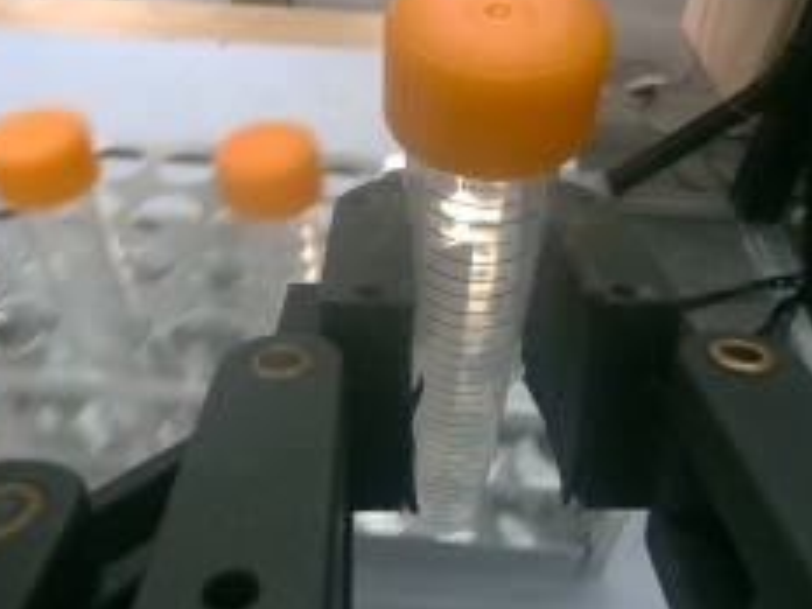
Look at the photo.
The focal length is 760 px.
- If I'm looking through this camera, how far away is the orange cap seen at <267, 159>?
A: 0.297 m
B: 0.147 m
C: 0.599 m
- B
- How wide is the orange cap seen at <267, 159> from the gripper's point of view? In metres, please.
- 0.020 m.
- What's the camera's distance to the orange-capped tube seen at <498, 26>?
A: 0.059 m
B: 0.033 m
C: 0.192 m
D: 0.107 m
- A
